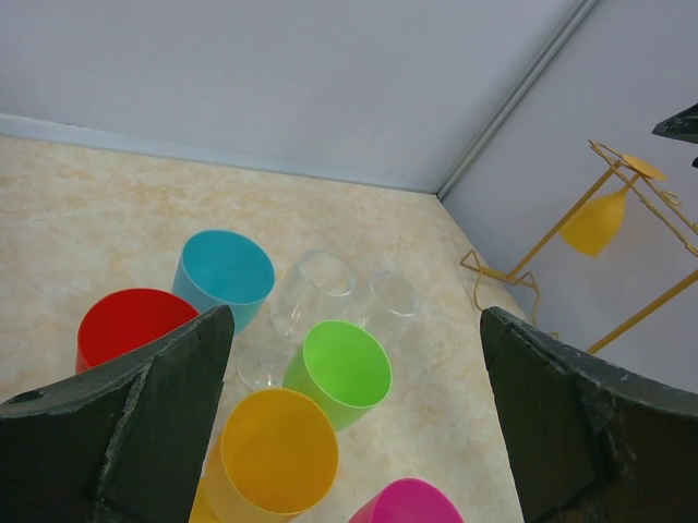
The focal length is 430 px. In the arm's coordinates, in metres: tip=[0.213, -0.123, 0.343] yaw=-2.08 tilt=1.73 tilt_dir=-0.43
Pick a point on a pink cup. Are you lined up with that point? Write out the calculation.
Pink cup: at (408, 500)
Where the gripper would land if it went straight down: (230, 493)
Error right in the picture ≈ 0.137 m
Error up in the picture ≈ 0.028 m
Picture right, in the arm's axes = (cos(yaw), sin(yaw)) = (cos(-2.08), sin(-2.08)) = (-0.487, -0.873)
Picture up, in the arm's axes = (-sin(yaw), cos(yaw)) = (0.873, -0.487)
Move = error right · picture right + error up · picture up = 0.137 · (-0.487, -0.873) + 0.028 · (0.873, -0.487) = (-0.042, -0.133) m
Target = tip + move = (0.213, -0.123) + (-0.042, -0.133) = (0.171, -0.256) m
Length of the move = √((-0.042)² + (-0.133)²) = 0.139 m
Lined up (within 0.02 m)? 0.139 ≥ 0.02, so no
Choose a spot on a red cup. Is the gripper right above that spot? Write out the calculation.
Red cup: at (129, 318)
Where the gripper would land if it went straight down: (230, 493)
Error right in the picture ≈ -0.099 m
Error up in the picture ≈ 0.110 m
Picture right, in the arm's axes = (cos(yaw), sin(yaw)) = (cos(-2.08), sin(-2.08)) = (-0.487, -0.873)
Picture up, in the arm's axes = (-sin(yaw), cos(yaw)) = (0.873, -0.487)
Move = error right · picture right + error up · picture up = -0.099 · (-0.487, -0.873) + 0.110 · (0.873, -0.487) = (0.144, 0.033) m
Target = tip + move = (0.213, -0.123) + (0.144, 0.033) = (0.357, -0.090) m
Length of the move = √(0.144² + 0.033²) = 0.148 m
Lined up (within 0.02 m)? 0.148 ≥ 0.02, so no
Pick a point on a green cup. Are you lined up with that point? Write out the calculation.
Green cup: at (340, 369)
Where the gripper would land if it went straight down: (230, 493)
Error right in the picture ≈ 0.086 m
Error up in the picture ≈ 0.145 m
Picture right, in the arm's axes = (cos(yaw), sin(yaw)) = (cos(-2.08), sin(-2.08)) = (-0.487, -0.873)
Picture up, in the arm's axes = (-sin(yaw), cos(yaw)) = (0.873, -0.487)
Move = error right · picture right + error up · picture up = 0.086 · (-0.487, -0.873) + 0.145 · (0.873, -0.487) = (0.085, -0.146) m
Target = tip + move = (0.213, -0.123) + (0.085, -0.146) = (0.298, -0.269) m
Length of the move = √(0.085² + (-0.146)²) = 0.169 m
Lined up (within 0.02 m)? 0.169 ≥ 0.02, so no
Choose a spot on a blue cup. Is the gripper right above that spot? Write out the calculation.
Blue cup: at (224, 269)
Where the gripper would land if it went straight down: (230, 493)
Error right in the picture ≈ -0.048 m
Error up in the picture ≈ 0.208 m
Picture right, in the arm's axes = (cos(yaw), sin(yaw)) = (cos(-2.08), sin(-2.08)) = (-0.487, -0.873)
Picture up, in the arm's axes = (-sin(yaw), cos(yaw)) = (0.873, -0.487)
Move = error right · picture right + error up · picture up = -0.048 · (-0.487, -0.873) + 0.208 · (0.873, -0.487) = (0.205, -0.059) m
Target = tip + move = (0.213, -0.123) + (0.205, -0.059) = (0.418, -0.182) m
Length of the move = √(0.205² + (-0.059)²) = 0.213 m
Lined up (within 0.02 m)? 0.213 ≥ 0.02, so no
